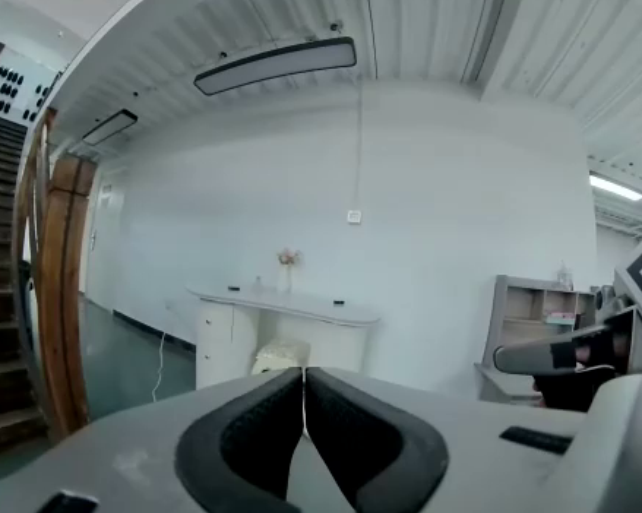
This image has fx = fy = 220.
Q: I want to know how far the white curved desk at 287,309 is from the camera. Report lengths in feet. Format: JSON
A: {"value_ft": 3.4}
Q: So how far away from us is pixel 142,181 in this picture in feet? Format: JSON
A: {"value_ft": 7.0}
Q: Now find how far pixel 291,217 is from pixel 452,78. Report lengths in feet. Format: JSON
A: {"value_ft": 5.8}
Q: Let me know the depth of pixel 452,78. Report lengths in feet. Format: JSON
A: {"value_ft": 4.6}
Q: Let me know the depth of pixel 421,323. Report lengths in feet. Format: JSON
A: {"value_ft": 4.5}
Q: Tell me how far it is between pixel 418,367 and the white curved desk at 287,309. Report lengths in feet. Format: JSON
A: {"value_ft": 3.3}
